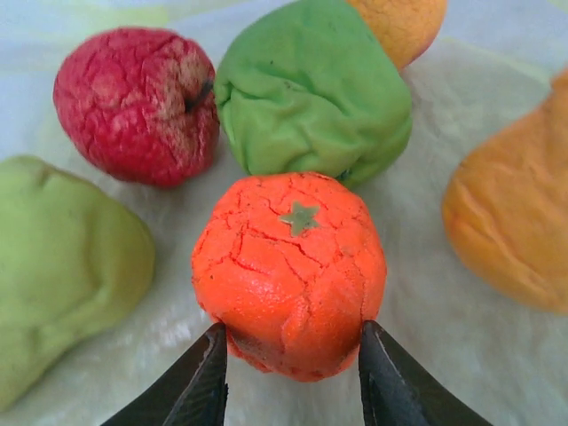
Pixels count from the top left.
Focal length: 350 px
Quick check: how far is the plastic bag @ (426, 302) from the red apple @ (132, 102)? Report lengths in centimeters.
12.9
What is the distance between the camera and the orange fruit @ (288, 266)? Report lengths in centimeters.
9.0
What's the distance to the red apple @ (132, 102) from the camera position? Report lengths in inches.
4.9
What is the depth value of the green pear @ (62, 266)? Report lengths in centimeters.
9.9
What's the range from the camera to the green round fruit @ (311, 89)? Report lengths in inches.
4.4
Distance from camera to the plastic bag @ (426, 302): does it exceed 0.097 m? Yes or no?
yes
